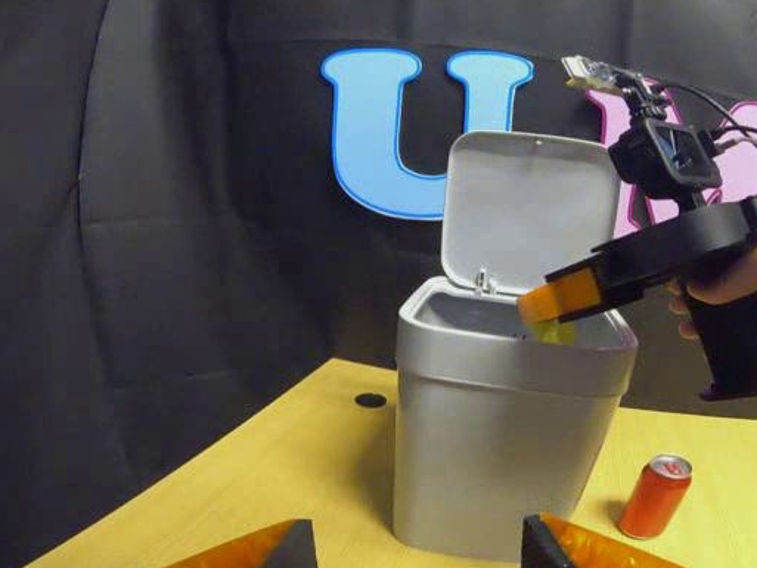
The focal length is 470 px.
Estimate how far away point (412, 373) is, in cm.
38.7
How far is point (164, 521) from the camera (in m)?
0.44
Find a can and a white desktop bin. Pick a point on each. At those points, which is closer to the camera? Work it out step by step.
Can: at (660, 490), depth ≈ 44.5 cm
White desktop bin: at (509, 394), depth ≈ 37.1 cm
Depths: 37.1 < 44.5
Closer to the camera: white desktop bin
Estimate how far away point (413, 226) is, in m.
0.75
